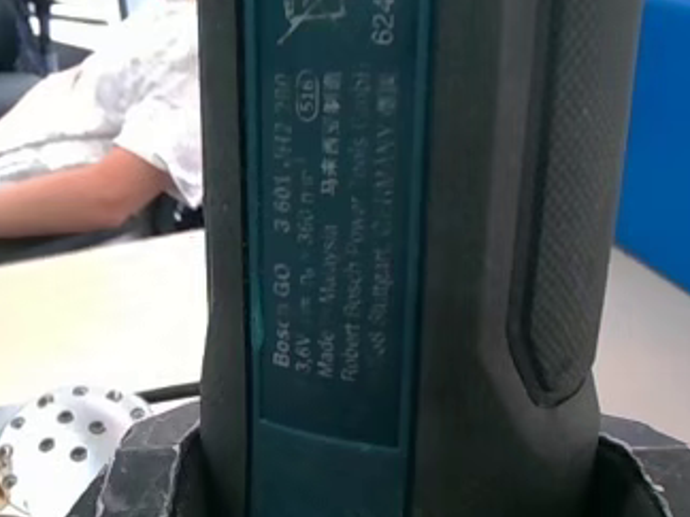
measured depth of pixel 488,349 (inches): 2.5
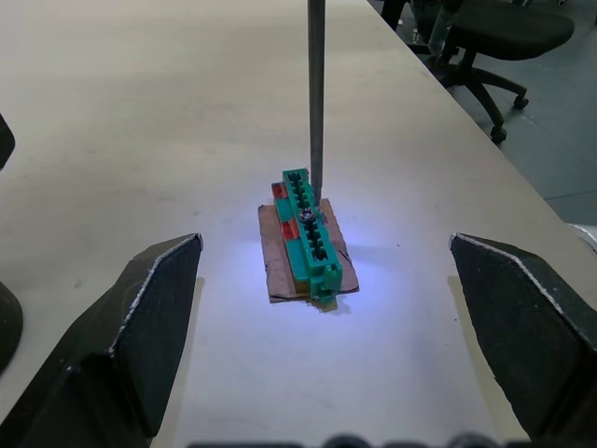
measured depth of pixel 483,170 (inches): 6.4
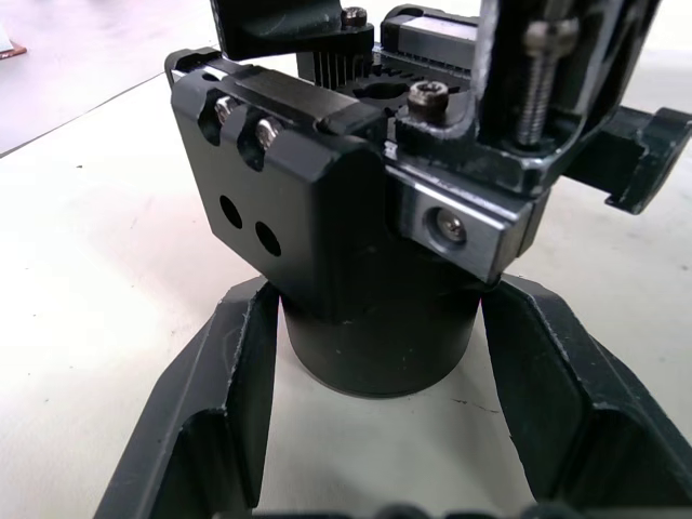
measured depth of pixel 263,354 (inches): 3.0
